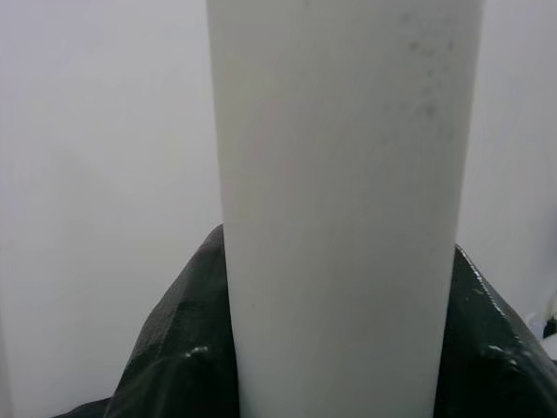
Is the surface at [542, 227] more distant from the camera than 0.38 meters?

yes

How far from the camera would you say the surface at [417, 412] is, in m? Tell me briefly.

From the lens, the surface at [417, 412] is about 0.061 meters away.

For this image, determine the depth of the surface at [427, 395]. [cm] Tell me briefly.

In camera coordinates, the surface at [427, 395] has a depth of 6.0 centimeters.

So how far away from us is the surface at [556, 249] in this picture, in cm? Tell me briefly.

The camera sees the surface at [556, 249] at a depth of 81.9 centimeters.

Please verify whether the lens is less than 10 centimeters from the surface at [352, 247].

yes

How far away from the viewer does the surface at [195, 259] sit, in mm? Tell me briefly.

The distance from the camera to the surface at [195, 259] is 73 millimeters.

